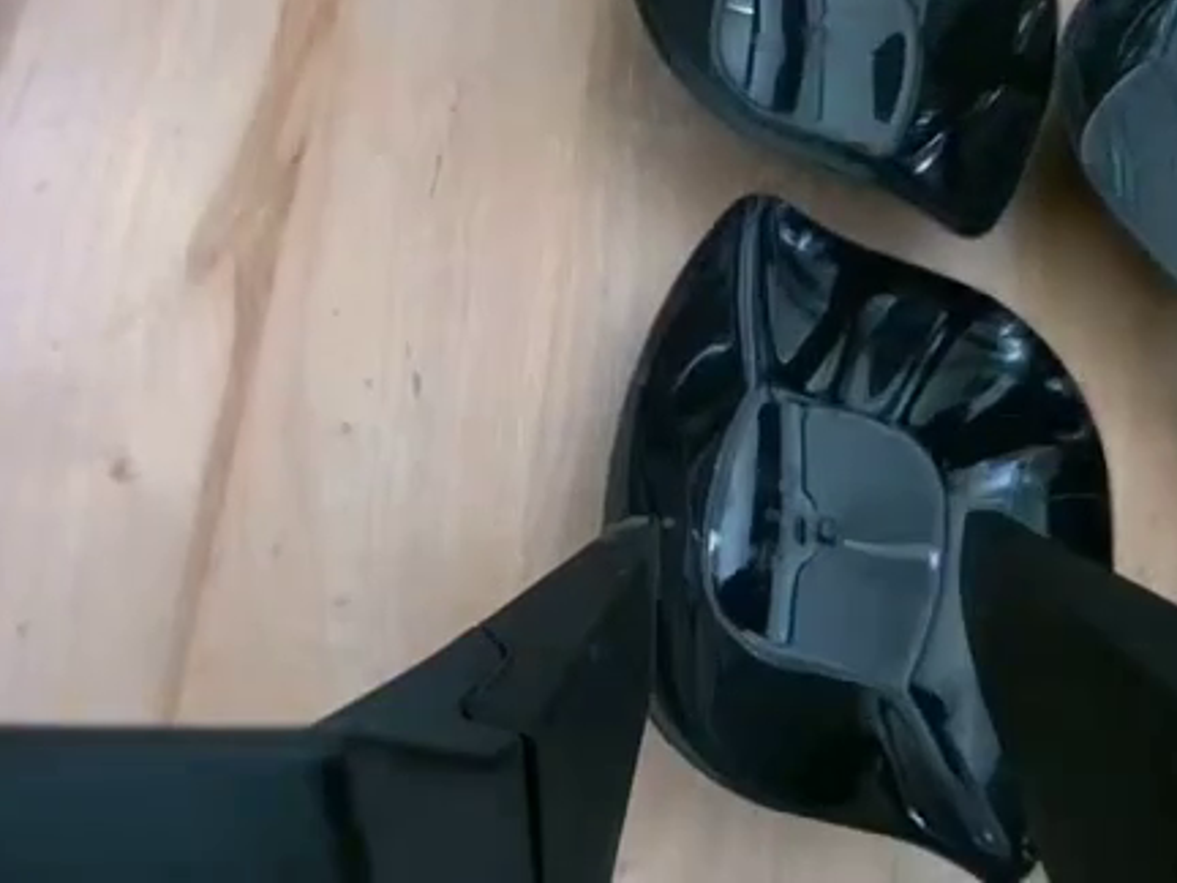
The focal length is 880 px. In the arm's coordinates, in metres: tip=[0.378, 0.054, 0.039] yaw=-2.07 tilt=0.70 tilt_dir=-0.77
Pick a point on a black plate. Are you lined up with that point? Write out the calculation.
Black plate: at (856, 415)
Spot straight below the gripper: (768, 561)
Gap right in the image ≈ 0.014 m
Gap up in the image ≈ 0.022 m
Image right, in the arm's axes = (cos(yaw), sin(yaw)) = (cos(-2.07), sin(-2.07)) = (-0.479, -0.878)
Image up, in the arm's axes = (-sin(yaw), cos(yaw)) = (0.878, -0.479)
Move = gap right · image right + gap up · image up = 0.014 · (-0.479, -0.878) + 0.022 · (0.878, -0.479) = (0.013, -0.023) m
New position = tip + move = (0.378, 0.054) + (0.013, -0.023) = (0.391, 0.031) m
Length of the move = √(0.013² + (-0.023)²) = 0.026 m
Lined up (within 0.02 m)? 0.026 ≥ 0.02, so no
